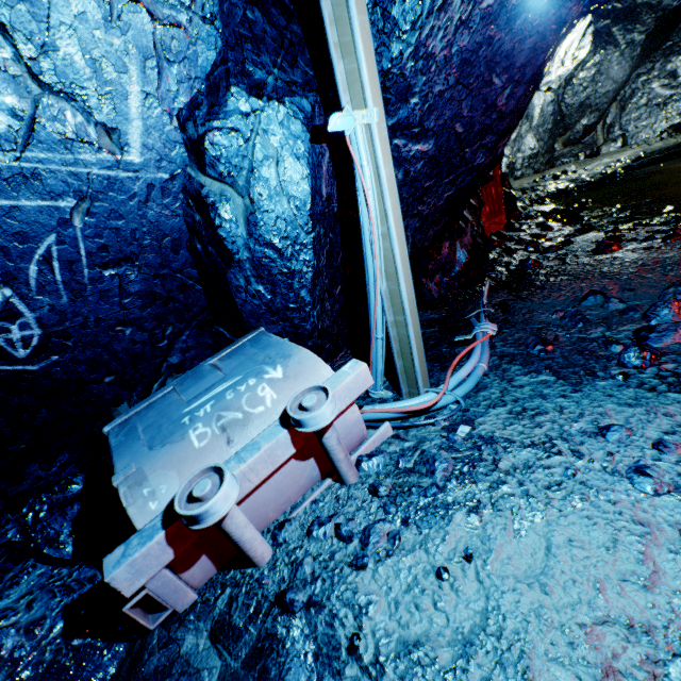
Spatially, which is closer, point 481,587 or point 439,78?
point 481,587

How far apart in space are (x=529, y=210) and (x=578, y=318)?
566 centimetres

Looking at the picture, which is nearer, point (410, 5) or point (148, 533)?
point (148, 533)

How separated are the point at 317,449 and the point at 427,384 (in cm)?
102

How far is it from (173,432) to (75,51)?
2.01 m

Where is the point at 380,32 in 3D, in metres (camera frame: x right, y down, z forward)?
(0.23, -1.76, 1.94)

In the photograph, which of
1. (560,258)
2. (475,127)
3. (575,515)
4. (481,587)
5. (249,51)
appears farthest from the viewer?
(560,258)

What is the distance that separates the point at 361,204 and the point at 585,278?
10.1 ft

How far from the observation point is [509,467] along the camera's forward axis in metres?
1.86

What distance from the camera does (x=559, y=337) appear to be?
113 inches

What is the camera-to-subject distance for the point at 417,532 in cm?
171

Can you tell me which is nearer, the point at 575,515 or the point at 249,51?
the point at 575,515

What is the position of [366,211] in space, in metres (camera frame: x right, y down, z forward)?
(0.16, -0.82, 2.15)

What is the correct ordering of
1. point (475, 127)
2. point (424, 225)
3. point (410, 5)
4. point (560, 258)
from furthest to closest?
point (560, 258), point (424, 225), point (475, 127), point (410, 5)

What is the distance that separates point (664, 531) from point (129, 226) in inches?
127

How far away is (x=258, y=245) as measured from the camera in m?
2.48

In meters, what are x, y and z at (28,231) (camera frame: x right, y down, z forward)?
(-1.77, -0.62, 1.93)

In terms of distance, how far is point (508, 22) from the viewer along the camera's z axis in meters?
2.16

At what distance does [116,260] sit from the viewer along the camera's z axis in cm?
232

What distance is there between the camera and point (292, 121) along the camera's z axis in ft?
7.25

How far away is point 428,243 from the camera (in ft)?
12.9

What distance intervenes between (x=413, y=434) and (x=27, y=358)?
270 cm

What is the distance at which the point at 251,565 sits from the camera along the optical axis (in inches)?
72.2
